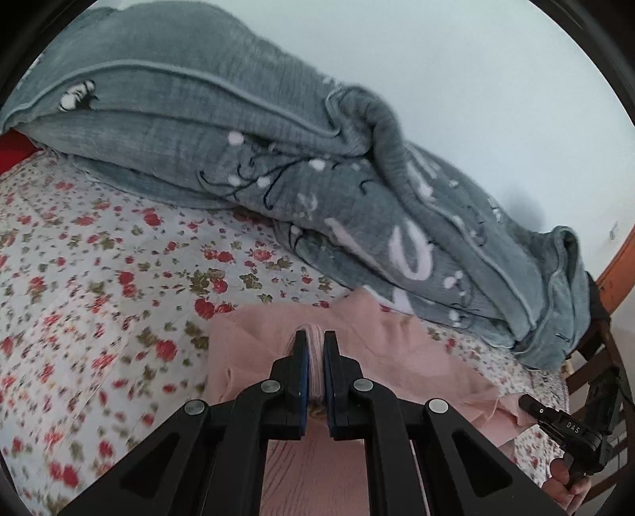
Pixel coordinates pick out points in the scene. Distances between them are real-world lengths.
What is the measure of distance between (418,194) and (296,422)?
0.331 meters

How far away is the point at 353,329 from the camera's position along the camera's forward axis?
0.904 ft

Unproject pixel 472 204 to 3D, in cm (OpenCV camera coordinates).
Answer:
(34.1, -15.5, 42.8)

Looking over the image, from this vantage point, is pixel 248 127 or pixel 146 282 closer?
pixel 146 282

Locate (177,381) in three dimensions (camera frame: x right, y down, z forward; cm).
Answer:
(-10.9, 8.4, 16.3)

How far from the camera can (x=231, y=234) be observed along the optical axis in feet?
1.001

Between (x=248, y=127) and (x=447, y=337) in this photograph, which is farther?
(x=447, y=337)

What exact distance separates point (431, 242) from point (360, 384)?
0.297 m

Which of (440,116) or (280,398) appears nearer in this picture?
(280,398)

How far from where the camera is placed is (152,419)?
130mm

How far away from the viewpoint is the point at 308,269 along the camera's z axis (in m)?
0.322

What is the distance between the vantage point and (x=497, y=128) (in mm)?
424

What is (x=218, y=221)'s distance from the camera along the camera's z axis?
308 mm

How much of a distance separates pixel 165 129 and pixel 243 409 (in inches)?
11.23

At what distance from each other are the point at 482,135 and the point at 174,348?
2.512 feet

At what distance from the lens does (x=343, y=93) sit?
264 mm

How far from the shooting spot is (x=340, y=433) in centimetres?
6.6

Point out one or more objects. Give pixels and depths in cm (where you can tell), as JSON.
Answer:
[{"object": "wooden chair", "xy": [595, 357]}, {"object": "bunched grey blanket", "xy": [277, 158], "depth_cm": 25.4}, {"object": "pink knit garment", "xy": [392, 357], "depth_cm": 27.6}, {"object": "flowered bedsheet", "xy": [99, 278]}]
